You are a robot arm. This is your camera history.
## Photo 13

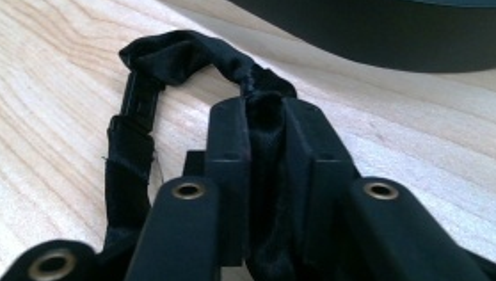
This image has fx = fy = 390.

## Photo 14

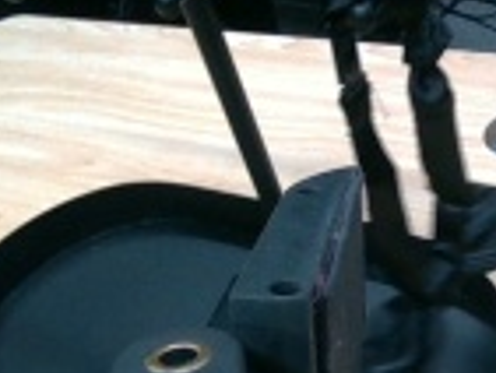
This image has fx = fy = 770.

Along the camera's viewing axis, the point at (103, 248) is 0.468 m out.
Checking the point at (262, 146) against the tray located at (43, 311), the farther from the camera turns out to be the tray located at (43, 311).
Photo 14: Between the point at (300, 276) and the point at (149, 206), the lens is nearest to the point at (300, 276).
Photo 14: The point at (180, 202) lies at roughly 0.450 m from the camera.
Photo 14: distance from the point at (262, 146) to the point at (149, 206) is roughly 0.125 m
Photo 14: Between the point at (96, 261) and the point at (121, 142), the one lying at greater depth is the point at (121, 142).
